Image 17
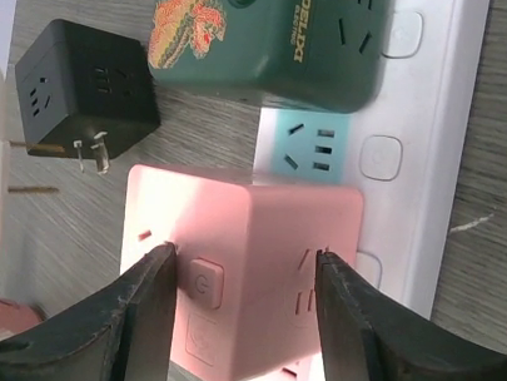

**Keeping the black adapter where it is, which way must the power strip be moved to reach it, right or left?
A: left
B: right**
A

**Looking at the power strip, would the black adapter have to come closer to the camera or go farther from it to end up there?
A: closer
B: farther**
A

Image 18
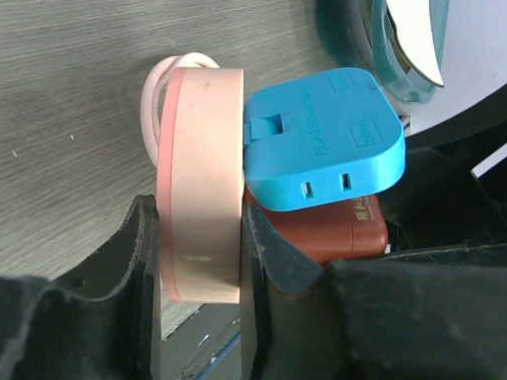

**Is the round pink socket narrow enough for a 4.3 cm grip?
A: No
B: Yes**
B

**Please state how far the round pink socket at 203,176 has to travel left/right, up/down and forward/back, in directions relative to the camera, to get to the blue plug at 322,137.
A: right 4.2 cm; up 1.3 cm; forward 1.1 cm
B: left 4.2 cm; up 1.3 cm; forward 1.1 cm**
A

